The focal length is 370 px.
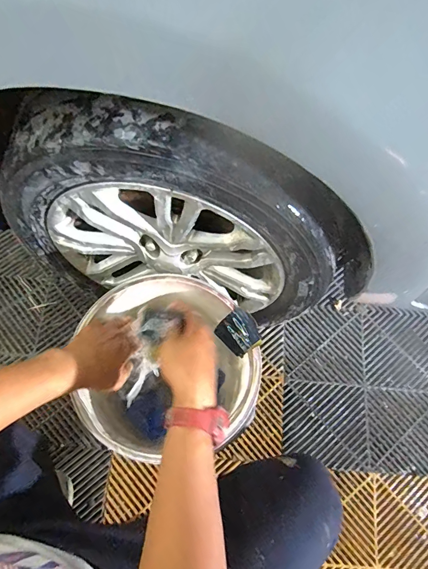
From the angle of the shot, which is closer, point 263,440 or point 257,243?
point 257,243

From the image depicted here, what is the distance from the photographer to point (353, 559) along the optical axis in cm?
72.4

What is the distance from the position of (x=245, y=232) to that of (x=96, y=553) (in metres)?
0.466

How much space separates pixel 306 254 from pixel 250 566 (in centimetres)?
42.0

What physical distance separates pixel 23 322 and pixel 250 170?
69.9 cm

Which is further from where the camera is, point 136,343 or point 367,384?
point 367,384

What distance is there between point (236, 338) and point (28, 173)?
0.380m

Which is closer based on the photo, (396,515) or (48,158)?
(48,158)

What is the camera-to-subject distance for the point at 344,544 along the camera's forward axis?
2.399 feet

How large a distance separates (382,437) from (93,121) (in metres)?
0.850

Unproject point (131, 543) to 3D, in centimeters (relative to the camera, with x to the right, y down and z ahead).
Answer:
(-10.6, 33.3, 43.0)

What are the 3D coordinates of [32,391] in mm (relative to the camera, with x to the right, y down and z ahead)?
(-216, 129, 422)

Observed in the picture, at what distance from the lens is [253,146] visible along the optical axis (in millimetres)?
420

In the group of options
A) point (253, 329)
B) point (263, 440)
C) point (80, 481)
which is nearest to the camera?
point (253, 329)

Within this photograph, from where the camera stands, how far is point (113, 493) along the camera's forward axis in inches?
29.10

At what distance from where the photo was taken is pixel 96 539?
1.423ft

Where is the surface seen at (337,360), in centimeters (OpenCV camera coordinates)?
(31.0, 19.2, 90.3)

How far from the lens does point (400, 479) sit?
2.607ft

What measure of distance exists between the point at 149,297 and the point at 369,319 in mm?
596

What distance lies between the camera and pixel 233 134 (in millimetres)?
412

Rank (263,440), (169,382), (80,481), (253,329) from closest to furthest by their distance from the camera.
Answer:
1. (169,382)
2. (253,329)
3. (80,481)
4. (263,440)

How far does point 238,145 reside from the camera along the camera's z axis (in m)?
0.417

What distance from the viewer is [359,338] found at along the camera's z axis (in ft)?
3.034
